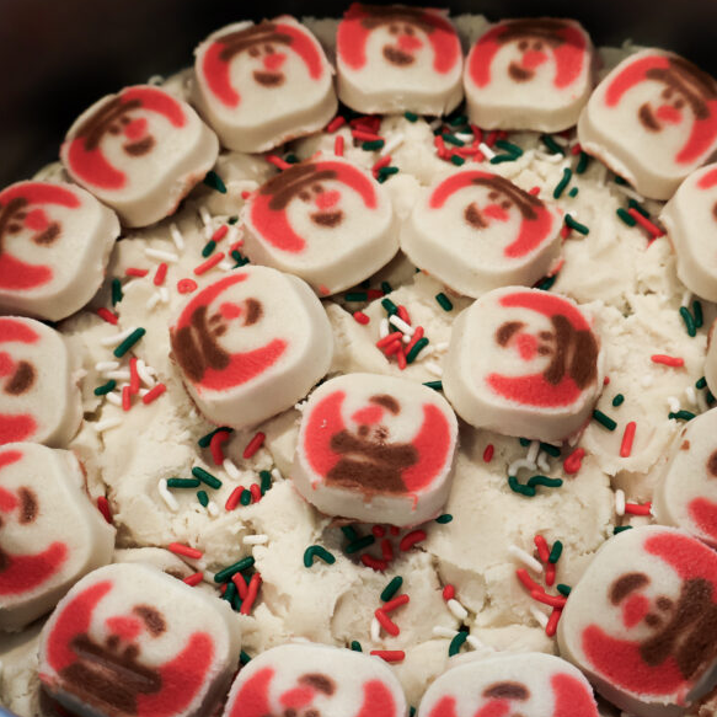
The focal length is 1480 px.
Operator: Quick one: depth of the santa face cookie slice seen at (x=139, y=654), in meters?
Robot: The santa face cookie slice seen at (x=139, y=654) sits about 0.278 m away.
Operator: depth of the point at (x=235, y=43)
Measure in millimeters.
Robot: It's 354 mm away.
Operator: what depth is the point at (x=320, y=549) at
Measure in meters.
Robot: 0.302 m.
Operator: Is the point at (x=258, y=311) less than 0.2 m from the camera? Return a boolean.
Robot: False
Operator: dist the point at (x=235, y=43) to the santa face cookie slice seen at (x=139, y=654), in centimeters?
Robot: 15.2 cm or so.
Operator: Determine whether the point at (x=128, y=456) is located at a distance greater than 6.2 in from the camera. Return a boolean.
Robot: True
